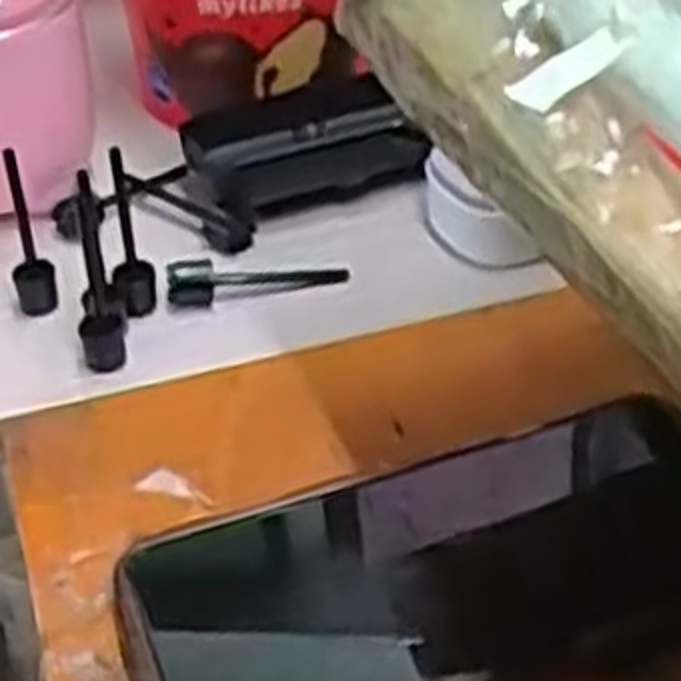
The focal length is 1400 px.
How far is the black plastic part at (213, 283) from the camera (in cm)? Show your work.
Opposite edges: (166, 288), (350, 271)
Actual span ≈ 6.5 cm
Span in pixels = √((350 - 166)² + (288 - 271)²) = 185 px
Distance = focal length × actual span / span in pixels = 1400 × 6.5 / 185 = 49.2 cm
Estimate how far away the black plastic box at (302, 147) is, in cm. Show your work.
Opposite edges: (191, 180), (409, 119)
Actual span ≈ 8.8 cm
Span in pixels = √((409 - 191)² + (180 - 119)²) = 226 px
Distance = focal length × actual span / span in pixels = 1400 × 8.8 / 226 = 54.5 cm
